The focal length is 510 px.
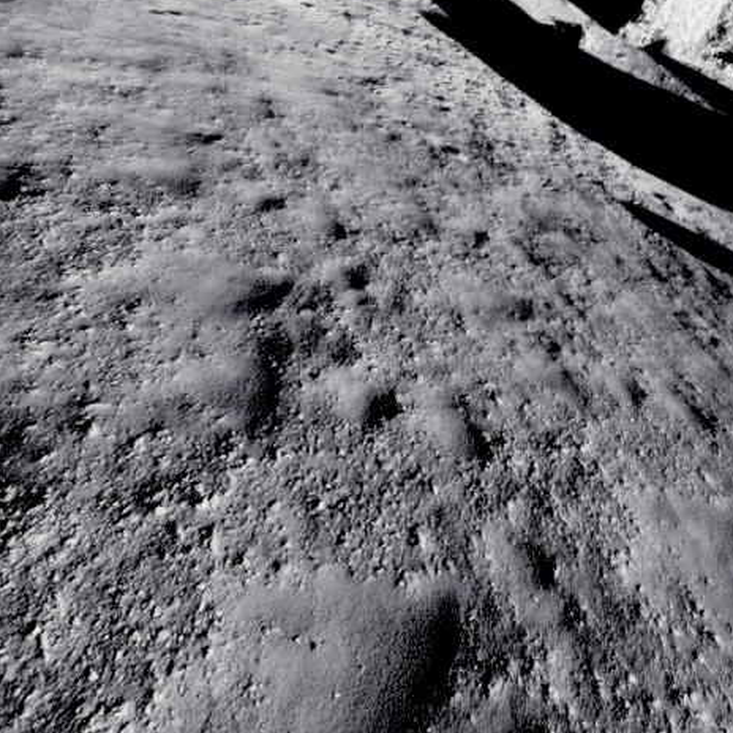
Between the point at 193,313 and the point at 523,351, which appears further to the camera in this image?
the point at 523,351

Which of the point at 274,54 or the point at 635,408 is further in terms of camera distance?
the point at 274,54

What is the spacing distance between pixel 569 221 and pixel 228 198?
8.83 m

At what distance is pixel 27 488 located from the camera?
325 cm

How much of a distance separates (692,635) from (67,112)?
9.69 meters

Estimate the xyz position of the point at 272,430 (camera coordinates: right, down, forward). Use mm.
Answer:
(-826, 572, 4349)

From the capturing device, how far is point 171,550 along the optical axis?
3249 millimetres

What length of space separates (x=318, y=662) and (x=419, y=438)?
2340 millimetres

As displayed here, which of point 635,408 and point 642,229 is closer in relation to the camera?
point 635,408

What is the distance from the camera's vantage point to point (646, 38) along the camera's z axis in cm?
3453

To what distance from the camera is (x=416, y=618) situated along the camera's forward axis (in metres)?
3.44

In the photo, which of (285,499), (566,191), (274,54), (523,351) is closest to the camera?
(285,499)

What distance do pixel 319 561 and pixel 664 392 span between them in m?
6.11

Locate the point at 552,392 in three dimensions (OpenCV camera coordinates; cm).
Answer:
(229, 35, 634)

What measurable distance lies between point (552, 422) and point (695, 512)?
5.65 feet

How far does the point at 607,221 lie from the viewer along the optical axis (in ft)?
46.5

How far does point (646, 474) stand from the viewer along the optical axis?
18.5 ft

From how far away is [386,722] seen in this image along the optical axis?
2.87 m

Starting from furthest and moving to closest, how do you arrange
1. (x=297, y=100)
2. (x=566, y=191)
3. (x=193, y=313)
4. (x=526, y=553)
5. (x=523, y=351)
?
(x=566, y=191) → (x=297, y=100) → (x=523, y=351) → (x=193, y=313) → (x=526, y=553)

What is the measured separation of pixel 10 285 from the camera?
462cm

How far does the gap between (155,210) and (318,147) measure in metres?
4.50

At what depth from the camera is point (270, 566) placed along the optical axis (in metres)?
3.39

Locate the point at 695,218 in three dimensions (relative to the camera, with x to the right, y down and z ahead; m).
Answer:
(11.78, -5.20, 19.03)
